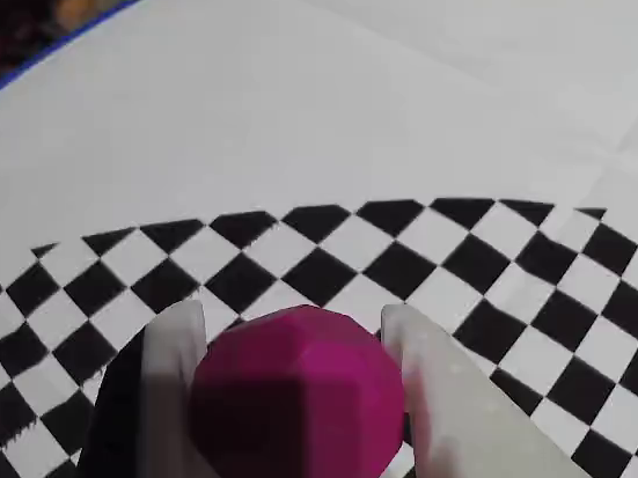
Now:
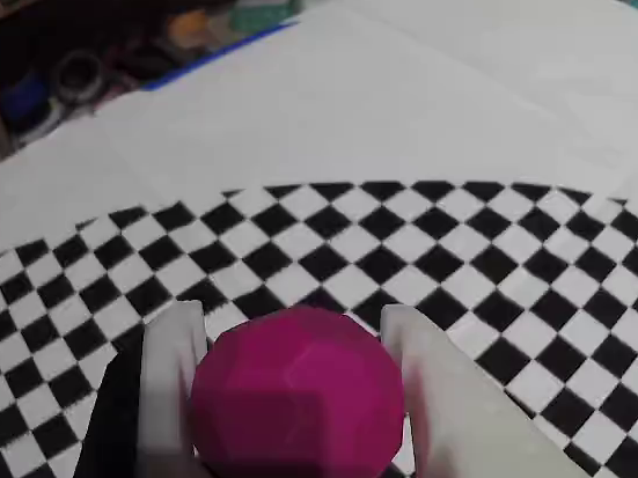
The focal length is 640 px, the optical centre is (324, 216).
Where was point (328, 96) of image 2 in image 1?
[176, 90]
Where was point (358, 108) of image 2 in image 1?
[214, 102]
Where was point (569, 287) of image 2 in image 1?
[528, 365]
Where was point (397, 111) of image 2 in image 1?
[267, 102]
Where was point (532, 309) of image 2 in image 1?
hidden
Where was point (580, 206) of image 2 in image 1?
[538, 227]
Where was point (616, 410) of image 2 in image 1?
out of view
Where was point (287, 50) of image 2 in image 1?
[132, 31]
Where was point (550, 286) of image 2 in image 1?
[499, 367]
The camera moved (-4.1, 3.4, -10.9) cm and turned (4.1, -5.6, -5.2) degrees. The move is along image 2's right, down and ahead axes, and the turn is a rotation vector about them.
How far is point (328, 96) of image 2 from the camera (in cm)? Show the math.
Match in image 1: (176, 90)
Lens distortion: too large to triangulate
Depth ≈ 42.1 cm
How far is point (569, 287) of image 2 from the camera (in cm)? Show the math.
Match in image 1: (528, 365)
Lens distortion: too large to triangulate
Depth ≈ 29.5 cm
